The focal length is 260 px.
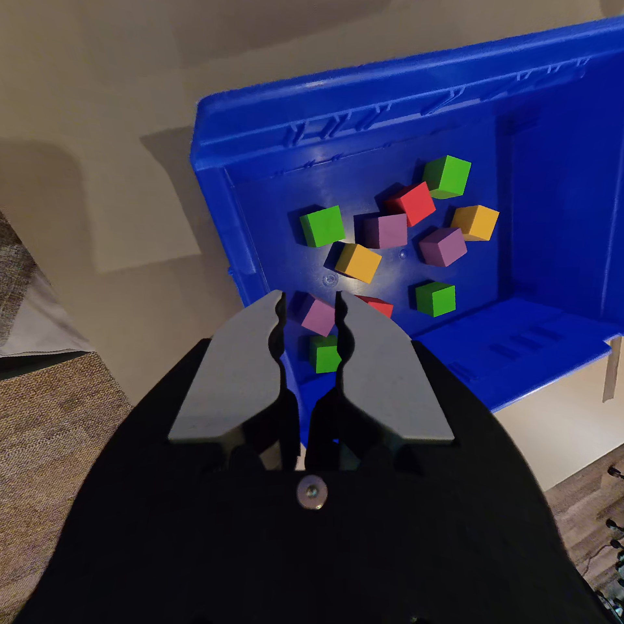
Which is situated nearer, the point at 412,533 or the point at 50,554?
the point at 412,533

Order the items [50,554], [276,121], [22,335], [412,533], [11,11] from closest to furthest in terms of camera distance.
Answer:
[412,533] < [276,121] < [11,11] < [22,335] < [50,554]

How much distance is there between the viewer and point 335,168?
20.9 cm

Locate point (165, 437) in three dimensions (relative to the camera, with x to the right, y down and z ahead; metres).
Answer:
(-0.035, 0.030, 0.063)

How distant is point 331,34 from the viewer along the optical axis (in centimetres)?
18.6

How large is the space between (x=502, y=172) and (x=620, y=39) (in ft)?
0.35

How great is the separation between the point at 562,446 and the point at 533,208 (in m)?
0.41

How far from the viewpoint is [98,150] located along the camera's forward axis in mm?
169

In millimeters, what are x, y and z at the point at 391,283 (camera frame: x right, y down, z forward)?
(76, -28, 253)

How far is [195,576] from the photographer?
40 millimetres

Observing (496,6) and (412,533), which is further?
(496,6)

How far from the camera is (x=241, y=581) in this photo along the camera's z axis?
40 millimetres

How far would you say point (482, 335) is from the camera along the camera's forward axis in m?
0.26

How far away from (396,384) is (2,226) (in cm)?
38.6

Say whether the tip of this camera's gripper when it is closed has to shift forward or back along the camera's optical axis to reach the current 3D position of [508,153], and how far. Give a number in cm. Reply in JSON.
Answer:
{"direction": "forward", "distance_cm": 10.3}

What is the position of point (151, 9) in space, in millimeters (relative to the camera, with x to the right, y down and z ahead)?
(-96, -182, 158)

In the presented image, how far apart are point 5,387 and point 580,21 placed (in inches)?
55.65

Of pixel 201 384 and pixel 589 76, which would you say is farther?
pixel 589 76

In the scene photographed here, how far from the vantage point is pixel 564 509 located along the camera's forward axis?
2034mm

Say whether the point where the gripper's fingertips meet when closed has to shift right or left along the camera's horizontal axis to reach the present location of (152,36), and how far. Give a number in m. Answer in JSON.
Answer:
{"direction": "left", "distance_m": 0.098}

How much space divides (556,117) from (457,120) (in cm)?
8.3

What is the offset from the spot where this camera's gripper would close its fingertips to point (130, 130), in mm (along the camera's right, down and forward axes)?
(-118, -110, 25)

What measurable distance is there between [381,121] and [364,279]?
10.5 cm

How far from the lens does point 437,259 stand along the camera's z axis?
0.24 m

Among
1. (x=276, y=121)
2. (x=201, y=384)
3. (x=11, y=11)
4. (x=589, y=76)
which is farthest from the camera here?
(x=589, y=76)

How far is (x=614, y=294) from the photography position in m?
0.22

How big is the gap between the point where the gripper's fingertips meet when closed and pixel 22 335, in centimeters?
37.4
